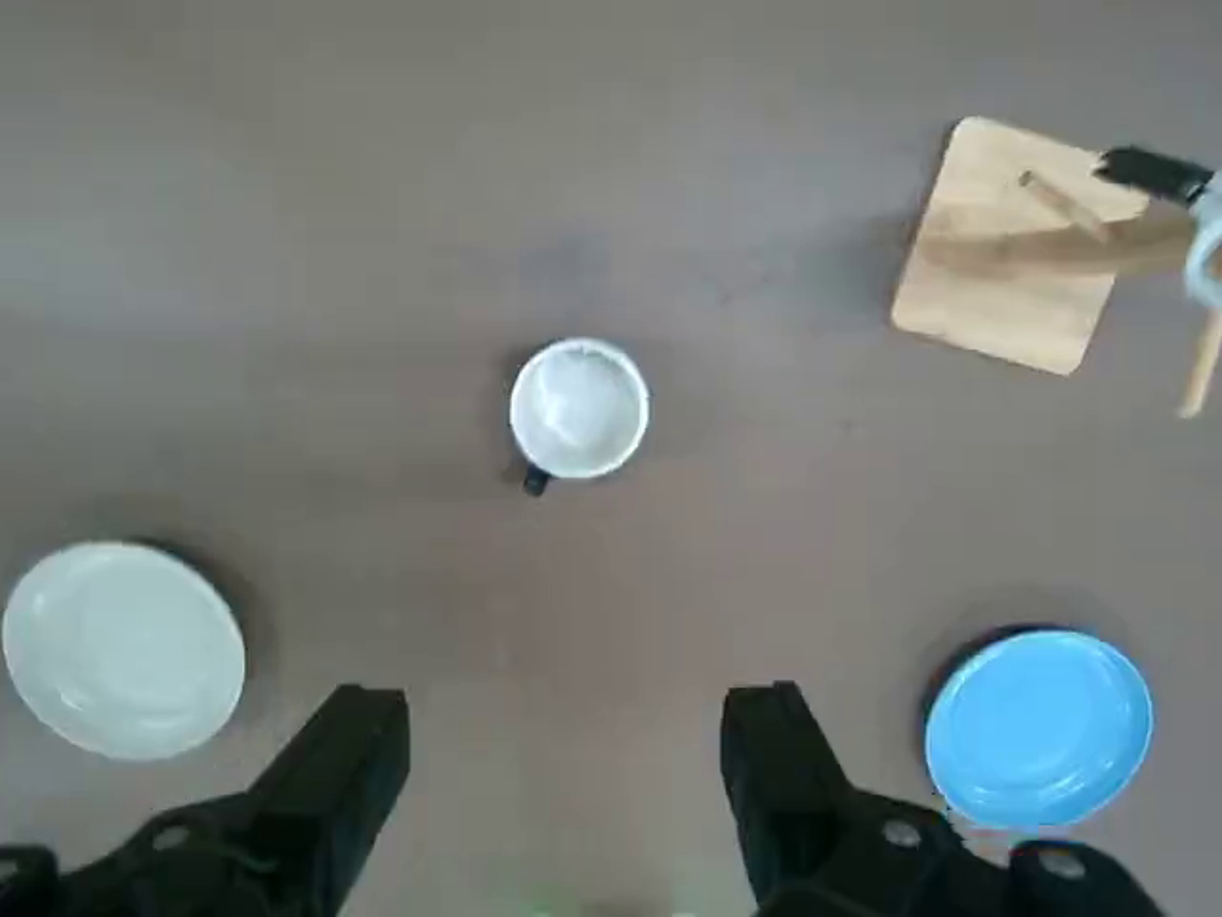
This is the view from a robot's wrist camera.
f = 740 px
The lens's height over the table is 0.592 m.
